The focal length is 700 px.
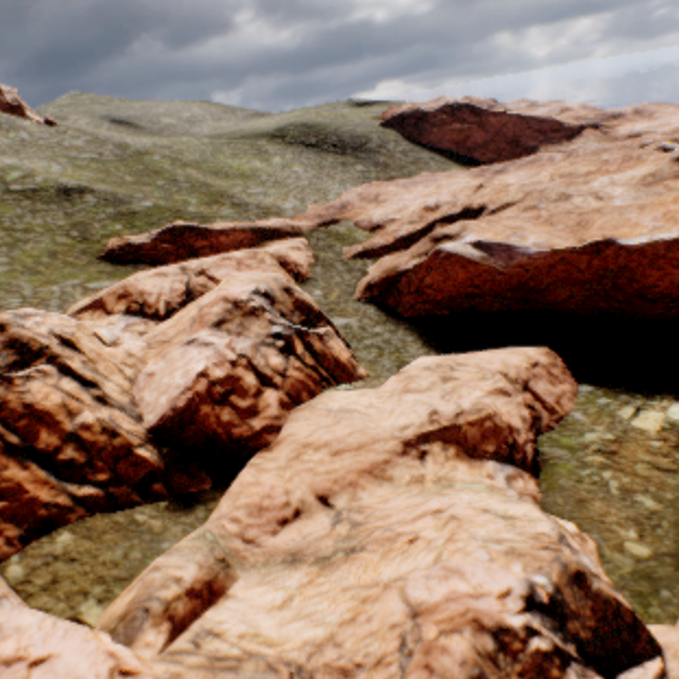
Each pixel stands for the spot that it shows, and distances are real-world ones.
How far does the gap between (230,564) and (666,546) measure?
20.1m

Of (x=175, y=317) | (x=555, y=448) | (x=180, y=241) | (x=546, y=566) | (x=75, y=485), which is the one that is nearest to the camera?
(x=546, y=566)

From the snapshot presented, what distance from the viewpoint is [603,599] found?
23.9 m

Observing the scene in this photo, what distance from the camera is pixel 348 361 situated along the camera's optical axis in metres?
44.1

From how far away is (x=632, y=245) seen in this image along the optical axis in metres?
48.6

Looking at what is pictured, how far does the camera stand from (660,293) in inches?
1999

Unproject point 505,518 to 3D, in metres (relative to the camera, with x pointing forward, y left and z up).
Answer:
(25.97, -5.95, -6.50)

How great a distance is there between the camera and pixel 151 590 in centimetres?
2589

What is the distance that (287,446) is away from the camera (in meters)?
35.1

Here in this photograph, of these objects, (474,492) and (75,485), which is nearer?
(474,492)

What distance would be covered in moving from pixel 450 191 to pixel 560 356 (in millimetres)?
27522

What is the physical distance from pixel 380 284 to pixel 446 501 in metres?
28.4

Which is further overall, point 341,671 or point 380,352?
point 380,352

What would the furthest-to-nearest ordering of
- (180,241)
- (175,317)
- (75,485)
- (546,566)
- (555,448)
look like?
(180,241) > (175,317) > (555,448) > (75,485) > (546,566)

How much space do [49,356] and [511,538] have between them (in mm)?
23705

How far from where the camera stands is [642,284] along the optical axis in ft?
165

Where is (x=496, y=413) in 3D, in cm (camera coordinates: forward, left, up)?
(3638, -791, -377)

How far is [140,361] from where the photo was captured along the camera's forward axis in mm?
40935

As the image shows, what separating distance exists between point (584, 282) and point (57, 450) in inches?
1475

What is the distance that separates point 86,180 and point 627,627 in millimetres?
64215

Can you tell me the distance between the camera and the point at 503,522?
25.6 meters

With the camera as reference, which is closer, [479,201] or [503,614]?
[503,614]

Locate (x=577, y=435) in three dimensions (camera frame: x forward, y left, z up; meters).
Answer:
(40.96, -13.44, -5.46)
